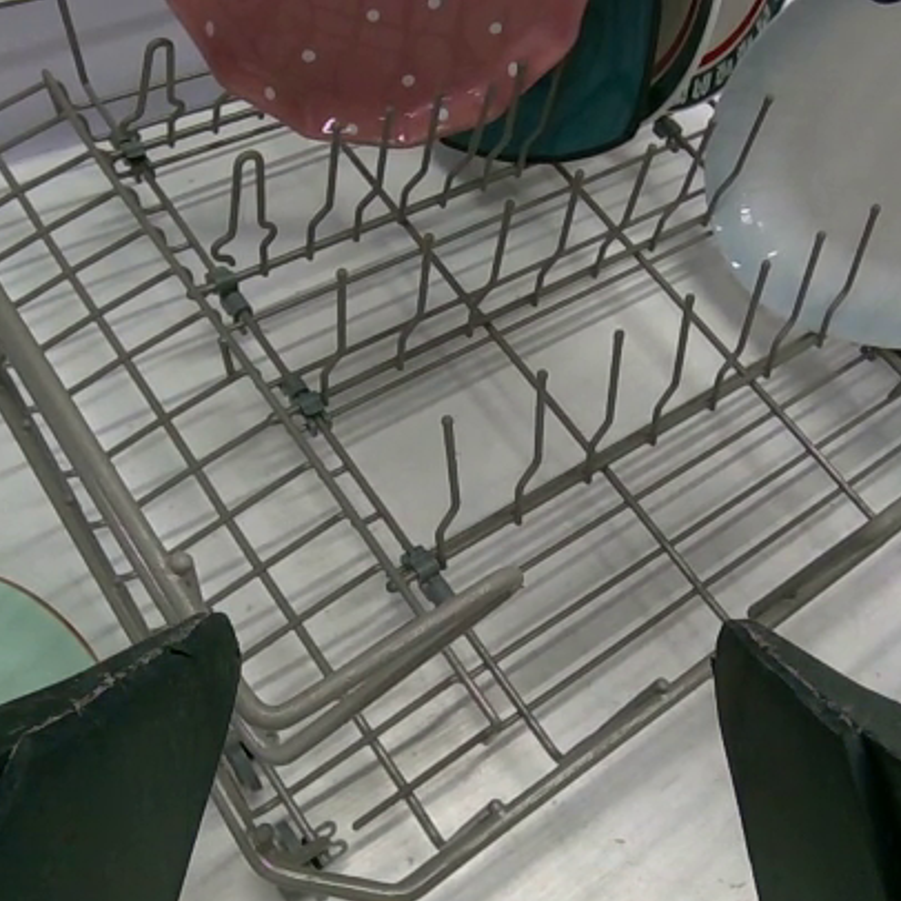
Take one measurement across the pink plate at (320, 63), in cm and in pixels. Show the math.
Actual size ≈ 16.4 cm
Opposite edges: (214, 71), (549, 71)
Apparent size = 549 − 214 = 335 px
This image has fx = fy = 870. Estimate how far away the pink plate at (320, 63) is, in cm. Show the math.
Distance from the camera = focal length × actual size ÷ apparent size = 870 × 16.4 ÷ 335 = 42.6 cm
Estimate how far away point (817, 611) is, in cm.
46.3
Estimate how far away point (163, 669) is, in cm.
12.1
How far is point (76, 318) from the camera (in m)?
0.461
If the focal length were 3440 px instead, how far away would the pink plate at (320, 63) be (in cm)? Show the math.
Distance from the camera = focal length × actual size ÷ apparent size = 3440 × 16.4 ÷ 335 = 168.4 cm
